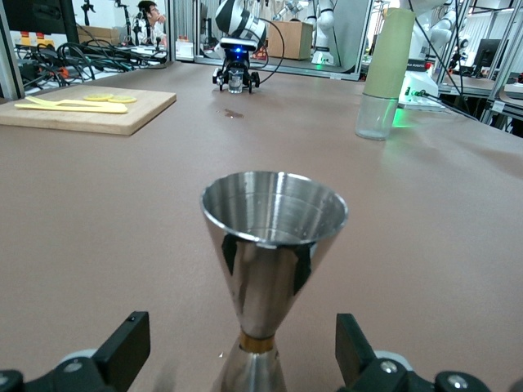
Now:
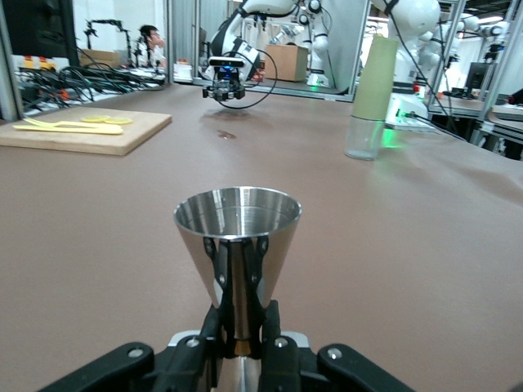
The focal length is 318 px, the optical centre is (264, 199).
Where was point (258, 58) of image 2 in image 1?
[265, 33]
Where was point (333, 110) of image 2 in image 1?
[340, 89]
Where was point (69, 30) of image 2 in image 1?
[67, 4]
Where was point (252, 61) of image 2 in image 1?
[259, 37]
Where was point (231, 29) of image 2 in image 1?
[237, 3]
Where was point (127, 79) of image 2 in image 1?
[128, 57]
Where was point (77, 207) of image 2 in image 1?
[84, 188]
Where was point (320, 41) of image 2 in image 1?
[326, 16]
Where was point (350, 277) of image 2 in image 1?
[370, 260]
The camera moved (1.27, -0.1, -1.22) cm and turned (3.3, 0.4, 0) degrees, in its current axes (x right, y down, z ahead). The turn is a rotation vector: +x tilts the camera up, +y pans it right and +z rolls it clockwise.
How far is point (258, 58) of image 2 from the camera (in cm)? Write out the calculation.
Match in image 1: (265, 33)
Lens distortion: small
Without the rotation = (265, 33) rotated by (-3.3, -0.4, 0) degrees = (263, 56)
Parallax in x = 263 - 258 = 5 px, too small to triangulate
Estimated depth ≈ 95.7 cm
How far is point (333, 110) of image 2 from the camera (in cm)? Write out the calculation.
Match in image 1: (340, 89)
Lens distortion: small
Without the rotation = (340, 89) rotated by (-3.3, -0.4, 0) degrees = (336, 109)
Parallax in x = 336 - 333 = 3 px, too small to triangulate
Estimated depth ≈ 138.5 cm
